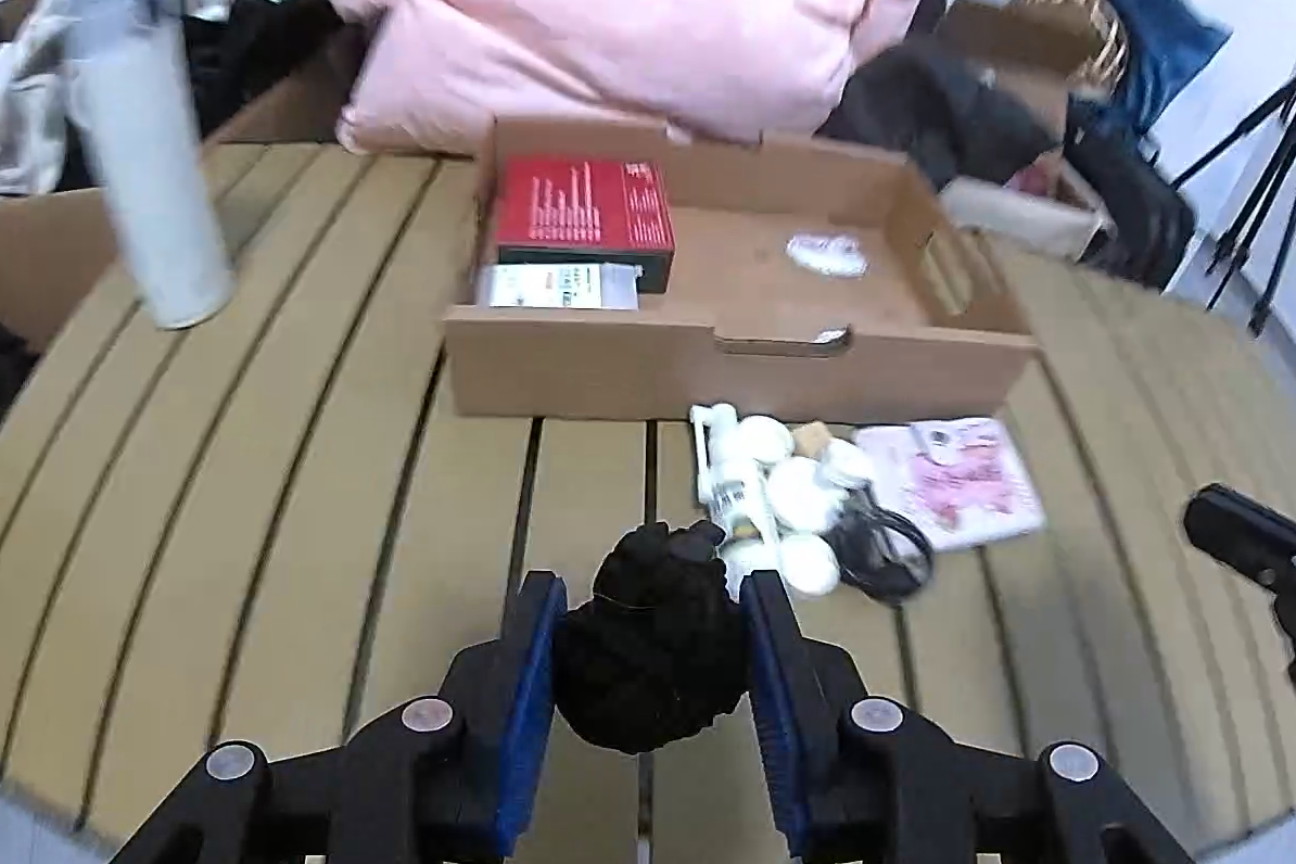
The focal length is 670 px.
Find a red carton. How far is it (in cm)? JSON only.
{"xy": [560, 210], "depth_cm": 38.7}
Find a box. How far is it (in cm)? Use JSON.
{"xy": [923, 337], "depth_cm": 31.3}
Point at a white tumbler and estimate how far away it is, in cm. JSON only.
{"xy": [132, 106], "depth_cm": 22.9}
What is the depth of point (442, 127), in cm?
44.7
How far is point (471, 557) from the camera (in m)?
0.276
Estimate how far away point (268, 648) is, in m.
0.232
